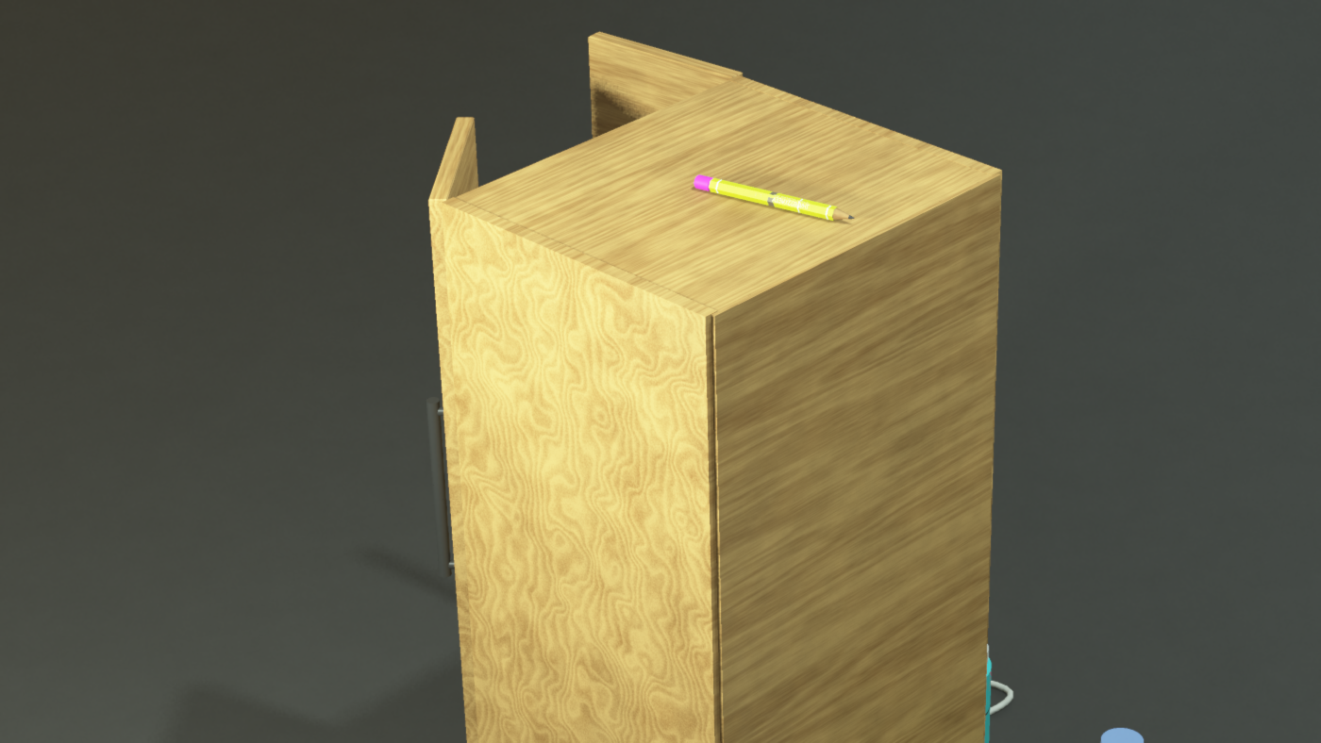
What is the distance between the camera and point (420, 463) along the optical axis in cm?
317.7

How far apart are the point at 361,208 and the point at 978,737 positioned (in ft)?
4.89

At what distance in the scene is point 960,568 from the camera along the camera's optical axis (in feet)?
7.80

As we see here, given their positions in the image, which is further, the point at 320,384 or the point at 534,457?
the point at 320,384

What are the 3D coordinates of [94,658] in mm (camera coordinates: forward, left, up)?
(2869, 541, -275)

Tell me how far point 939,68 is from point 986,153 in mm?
282

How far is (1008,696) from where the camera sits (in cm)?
276.4

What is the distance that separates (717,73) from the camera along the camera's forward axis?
7.961 feet

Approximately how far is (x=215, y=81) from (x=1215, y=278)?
55.94 inches

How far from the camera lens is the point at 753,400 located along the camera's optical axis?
2.12 m

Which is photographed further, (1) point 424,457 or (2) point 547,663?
(1) point 424,457

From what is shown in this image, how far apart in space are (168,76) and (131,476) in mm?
1088

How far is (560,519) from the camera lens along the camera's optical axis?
2.26m

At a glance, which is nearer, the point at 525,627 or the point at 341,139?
the point at 525,627

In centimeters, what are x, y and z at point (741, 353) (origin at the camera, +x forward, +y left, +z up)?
(208.9, -5.6, 1.3)

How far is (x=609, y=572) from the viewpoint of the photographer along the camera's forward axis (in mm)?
2242

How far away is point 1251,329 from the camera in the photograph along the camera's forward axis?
3.39 m
